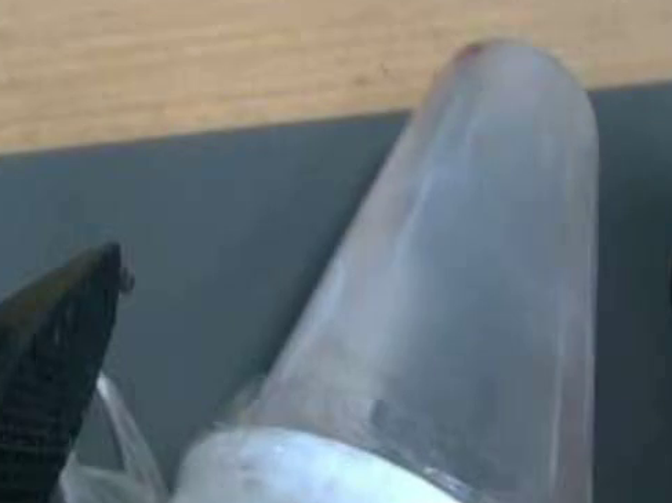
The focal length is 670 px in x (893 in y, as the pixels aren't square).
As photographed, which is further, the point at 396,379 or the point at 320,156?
the point at 320,156

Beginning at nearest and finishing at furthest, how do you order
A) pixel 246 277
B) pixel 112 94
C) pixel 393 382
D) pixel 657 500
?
pixel 393 382
pixel 657 500
pixel 246 277
pixel 112 94

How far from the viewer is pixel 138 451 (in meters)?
0.208

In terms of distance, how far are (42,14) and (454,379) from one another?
0.259m

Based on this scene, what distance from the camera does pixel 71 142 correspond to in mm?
271

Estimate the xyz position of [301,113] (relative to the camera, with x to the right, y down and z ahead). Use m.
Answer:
(-0.014, -0.043, 0.277)

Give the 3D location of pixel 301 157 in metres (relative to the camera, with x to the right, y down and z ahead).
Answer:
(-0.013, -0.028, 0.264)

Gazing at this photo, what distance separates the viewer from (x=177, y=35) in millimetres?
301

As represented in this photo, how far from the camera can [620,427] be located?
20.9 cm

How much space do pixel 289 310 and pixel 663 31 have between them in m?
0.199

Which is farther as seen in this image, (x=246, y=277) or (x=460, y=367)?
(x=246, y=277)

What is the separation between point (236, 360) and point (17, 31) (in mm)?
174

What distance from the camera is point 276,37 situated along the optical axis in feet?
0.984

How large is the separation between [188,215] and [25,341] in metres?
0.162

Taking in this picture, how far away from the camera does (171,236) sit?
0.811 ft

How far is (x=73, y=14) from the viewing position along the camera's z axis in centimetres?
31.0

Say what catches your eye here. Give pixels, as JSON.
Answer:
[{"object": "clear plastic cup", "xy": [445, 387]}]

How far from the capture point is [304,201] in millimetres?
255
